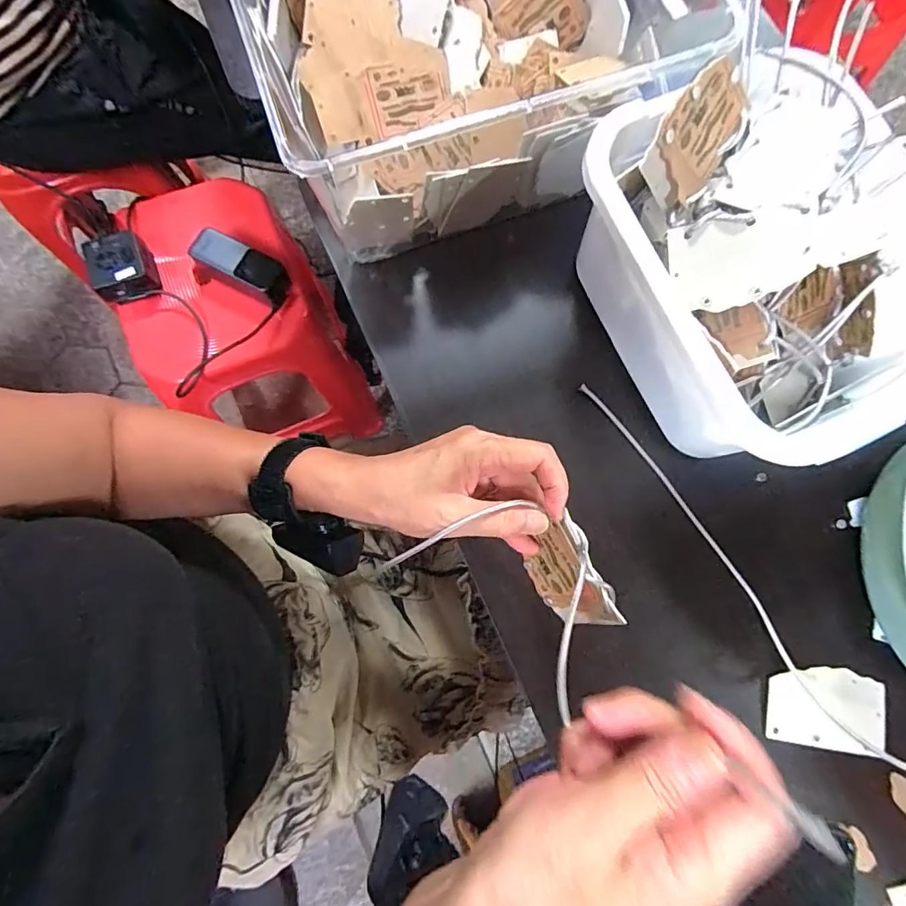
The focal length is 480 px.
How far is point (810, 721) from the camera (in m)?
0.349
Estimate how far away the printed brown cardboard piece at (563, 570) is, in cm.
31.6
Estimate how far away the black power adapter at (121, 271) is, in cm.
68.3
